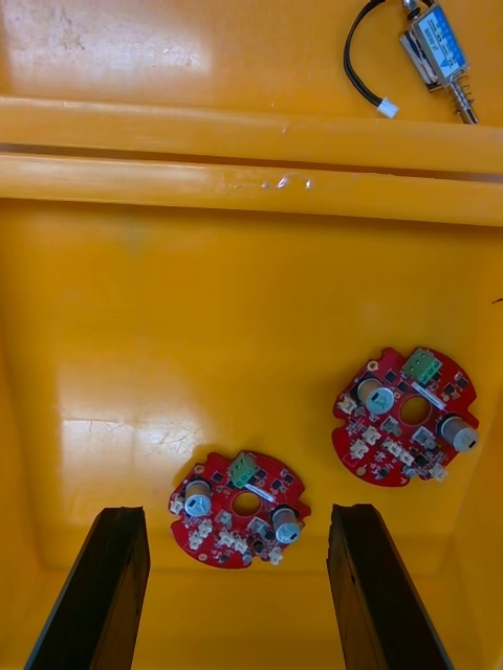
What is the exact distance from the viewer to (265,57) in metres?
0.184

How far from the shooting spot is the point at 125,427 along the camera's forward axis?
0.257 m

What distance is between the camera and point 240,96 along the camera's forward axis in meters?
0.190

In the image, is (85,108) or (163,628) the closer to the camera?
(85,108)

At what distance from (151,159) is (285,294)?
0.356 ft

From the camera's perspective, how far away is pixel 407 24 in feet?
0.589

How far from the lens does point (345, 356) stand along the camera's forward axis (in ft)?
0.789

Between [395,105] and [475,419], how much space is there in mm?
189

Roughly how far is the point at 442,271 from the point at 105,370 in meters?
0.198

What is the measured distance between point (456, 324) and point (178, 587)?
0.267m

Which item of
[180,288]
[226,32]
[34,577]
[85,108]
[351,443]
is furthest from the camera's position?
[34,577]

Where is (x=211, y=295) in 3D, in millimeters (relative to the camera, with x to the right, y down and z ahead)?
(-17, -16, 226)

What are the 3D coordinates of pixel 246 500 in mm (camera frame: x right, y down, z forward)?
(4, 118, 276)

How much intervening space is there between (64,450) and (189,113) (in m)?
0.220

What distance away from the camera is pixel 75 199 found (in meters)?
0.145

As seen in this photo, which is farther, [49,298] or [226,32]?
[49,298]

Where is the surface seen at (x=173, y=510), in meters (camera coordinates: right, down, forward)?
(-0.045, 0.124, 0.273)

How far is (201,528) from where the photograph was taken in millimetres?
279

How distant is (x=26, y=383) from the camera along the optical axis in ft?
0.803

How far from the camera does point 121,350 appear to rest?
237 mm

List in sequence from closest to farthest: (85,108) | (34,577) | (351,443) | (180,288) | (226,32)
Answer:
(85,108), (226,32), (180,288), (351,443), (34,577)

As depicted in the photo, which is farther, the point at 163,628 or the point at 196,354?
the point at 163,628

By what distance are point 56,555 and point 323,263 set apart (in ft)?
0.921
